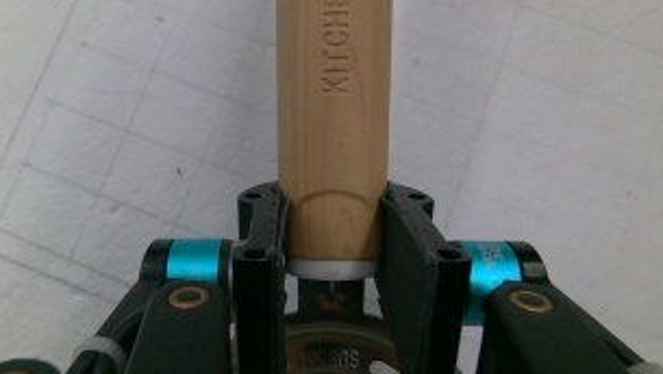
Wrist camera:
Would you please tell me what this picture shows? A black gripper with bright blue parts is holding a light wooden handle, with a pale surface marked with faint lines behind it.
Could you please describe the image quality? Slightly soft and grainy, with fairly even lighting.
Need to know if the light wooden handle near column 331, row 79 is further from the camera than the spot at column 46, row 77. no
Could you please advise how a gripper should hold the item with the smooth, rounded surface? Close the jaws evenly on both sides and grip it firmly enough that it doesn't slip or twist.
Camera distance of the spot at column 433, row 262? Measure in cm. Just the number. 7.4
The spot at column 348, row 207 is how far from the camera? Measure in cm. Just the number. 9.3
